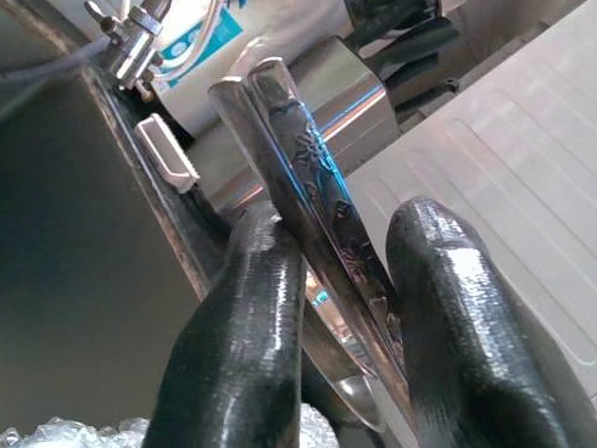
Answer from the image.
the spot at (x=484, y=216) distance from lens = 70 centimeters
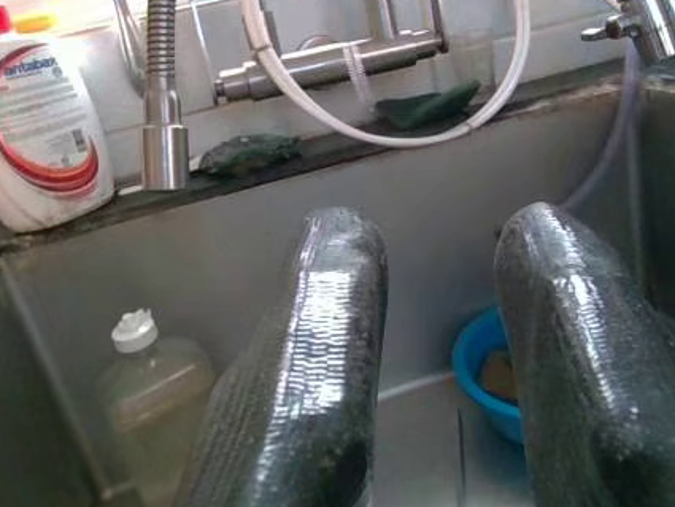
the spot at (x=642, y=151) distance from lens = 51 centimeters
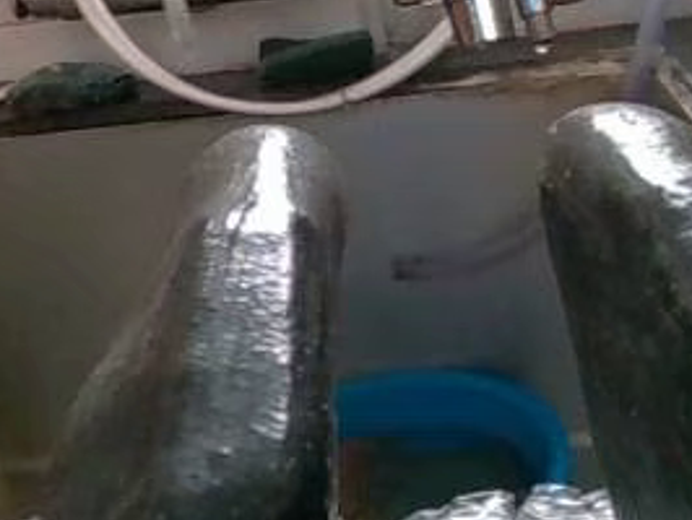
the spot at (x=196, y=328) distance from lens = 6 centimeters
